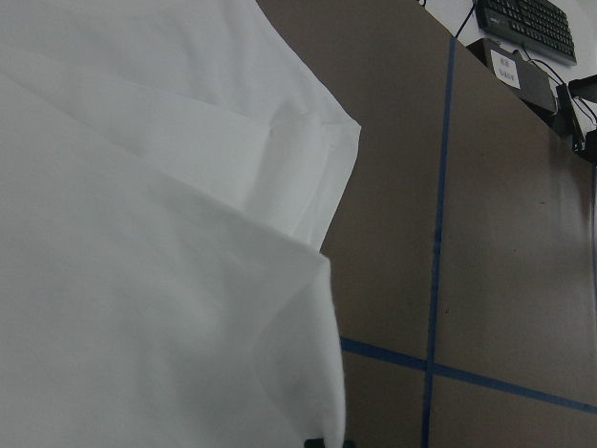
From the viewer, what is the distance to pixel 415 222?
43.8 cm

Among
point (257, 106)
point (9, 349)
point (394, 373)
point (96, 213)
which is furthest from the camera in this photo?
point (394, 373)

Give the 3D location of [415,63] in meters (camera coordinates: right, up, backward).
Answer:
(0.129, 0.176, -0.490)

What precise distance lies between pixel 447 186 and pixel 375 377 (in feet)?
0.744

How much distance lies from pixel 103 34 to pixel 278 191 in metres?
0.153

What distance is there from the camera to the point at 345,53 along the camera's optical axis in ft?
1.369

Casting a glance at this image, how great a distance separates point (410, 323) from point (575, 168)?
0.510 meters

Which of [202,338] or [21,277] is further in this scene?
[202,338]

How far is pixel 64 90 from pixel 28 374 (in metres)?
0.156

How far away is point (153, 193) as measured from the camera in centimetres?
27.5

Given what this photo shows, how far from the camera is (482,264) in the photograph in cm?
49.9

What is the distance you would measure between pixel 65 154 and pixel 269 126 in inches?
5.85

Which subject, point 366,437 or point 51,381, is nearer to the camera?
point 51,381

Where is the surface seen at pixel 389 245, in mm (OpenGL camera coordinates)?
(83, -19, -406)

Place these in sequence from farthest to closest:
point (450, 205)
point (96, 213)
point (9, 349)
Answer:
point (450, 205)
point (96, 213)
point (9, 349)

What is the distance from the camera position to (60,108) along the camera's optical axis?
0.826ft

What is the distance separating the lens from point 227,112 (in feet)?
1.054

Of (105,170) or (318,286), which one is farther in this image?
(105,170)

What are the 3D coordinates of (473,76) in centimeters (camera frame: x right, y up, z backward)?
(22.2, 18.7, -56.6)

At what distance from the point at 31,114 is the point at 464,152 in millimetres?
439

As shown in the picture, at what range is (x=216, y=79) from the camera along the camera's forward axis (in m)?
0.321

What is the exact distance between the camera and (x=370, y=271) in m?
0.384

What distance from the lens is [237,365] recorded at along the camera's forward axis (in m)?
0.271
